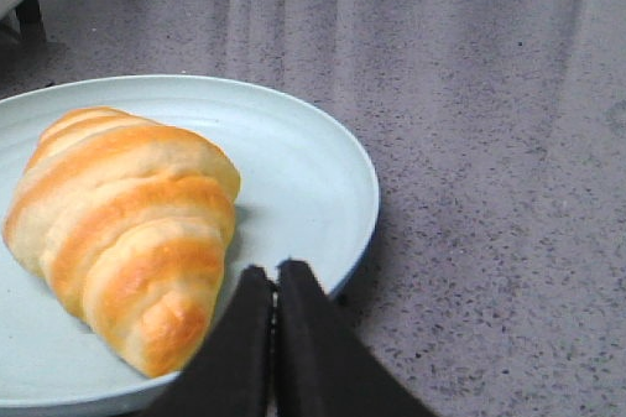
**Is the pale blue plate @ column 300, row 146 left or right of the robot hand? Tell me briefly.**
Should be right.

**How far must the arm move sideways so the gripper is aligned with the bread @ column 128, row 234 (cm)? Tell me briefly.**
Roughly 4.7 cm left.

**What's the forward offset of the bread @ column 128, row 234 from the fingertips along the tool axis (cm)? Tell me briefly.**
The bread @ column 128, row 234: 7.0 cm.

